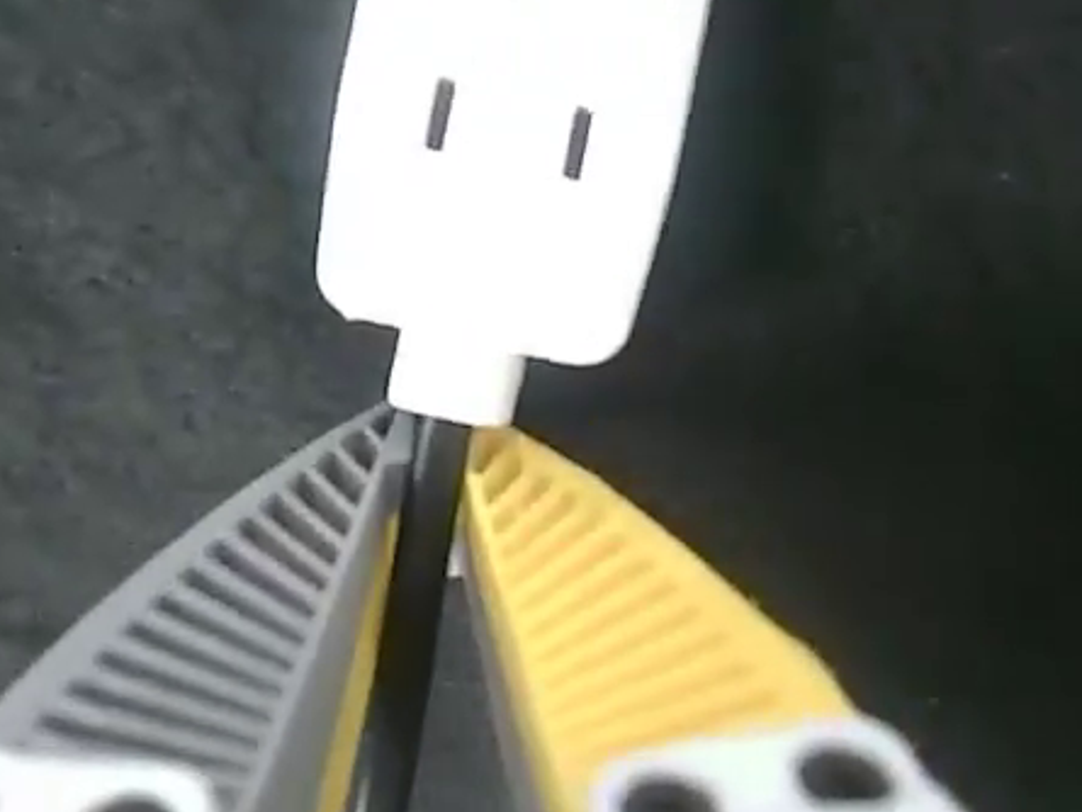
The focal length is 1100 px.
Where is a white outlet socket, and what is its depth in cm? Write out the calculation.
Pixel: (511, 100)
Endpoints: (347, 56), (701, 41)
Size in the image = √((701 - 347)² + (56 - 41)²) = 354 px
Physical size ≈ 3.2 cm
Depth = focal length · physical size / size in the image = 1100 · 3.2 / 354 = 9.9 cm
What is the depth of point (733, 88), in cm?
12.6
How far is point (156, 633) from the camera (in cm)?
9.0
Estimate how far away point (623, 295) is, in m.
0.104
